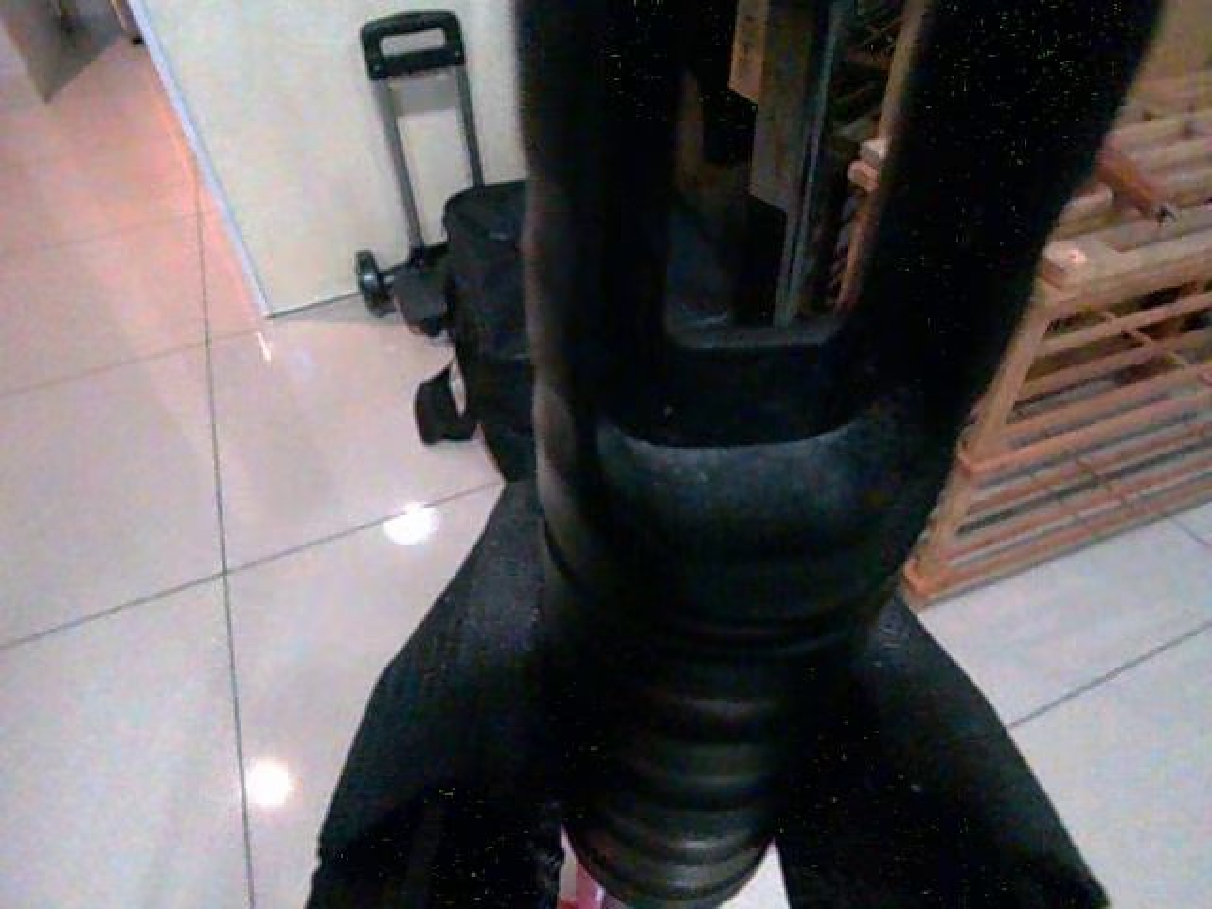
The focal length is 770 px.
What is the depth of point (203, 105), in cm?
108.8
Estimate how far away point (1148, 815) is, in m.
0.709
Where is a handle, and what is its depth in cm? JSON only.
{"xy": [402, 65], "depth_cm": 112.5}
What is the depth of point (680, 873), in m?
0.075
